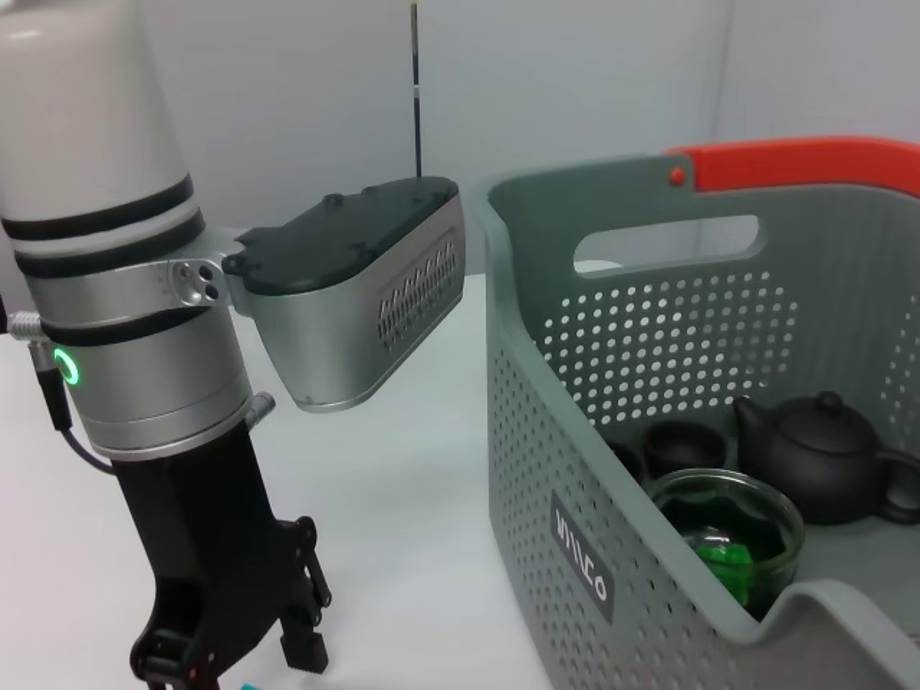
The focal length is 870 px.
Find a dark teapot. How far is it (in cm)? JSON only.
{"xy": [820, 452], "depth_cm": 47.8}
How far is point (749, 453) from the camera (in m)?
0.503
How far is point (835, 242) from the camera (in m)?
0.495
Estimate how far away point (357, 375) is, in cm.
27.0
